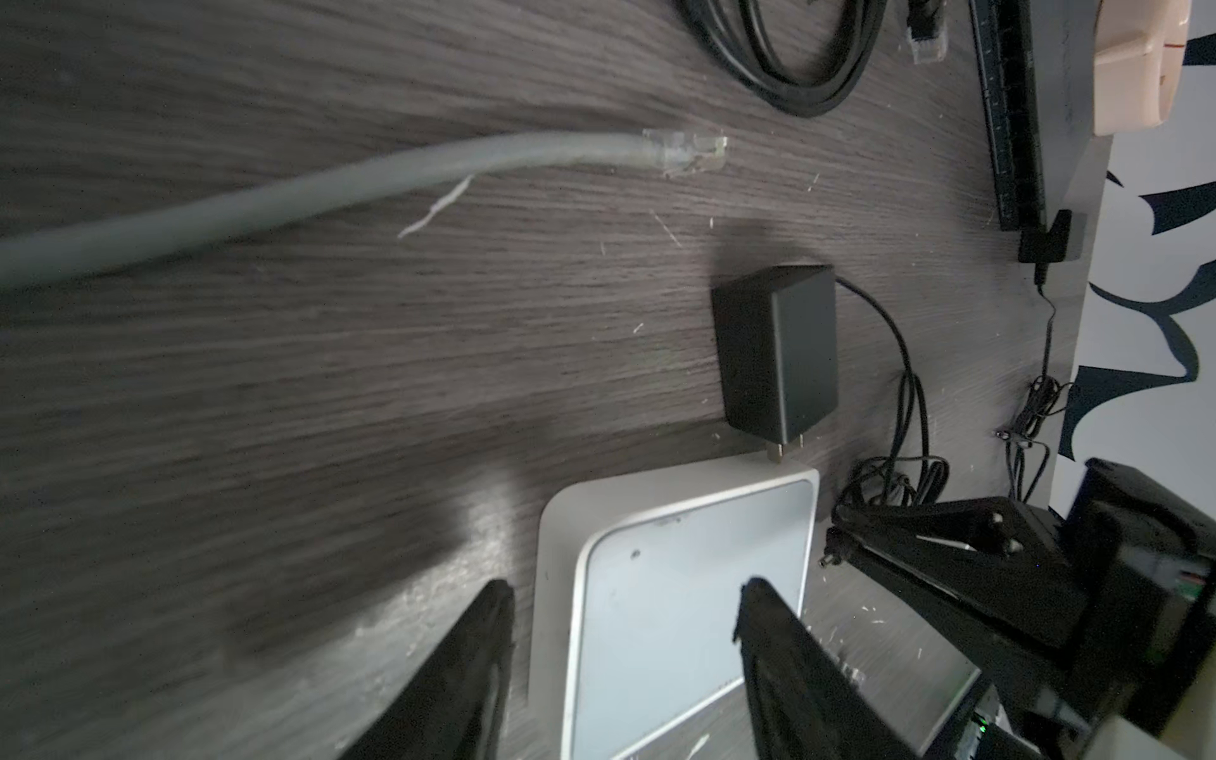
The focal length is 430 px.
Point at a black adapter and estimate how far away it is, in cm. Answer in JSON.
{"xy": [774, 310], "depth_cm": 12.7}
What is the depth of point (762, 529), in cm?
14.3
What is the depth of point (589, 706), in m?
0.110
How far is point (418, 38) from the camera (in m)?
0.088
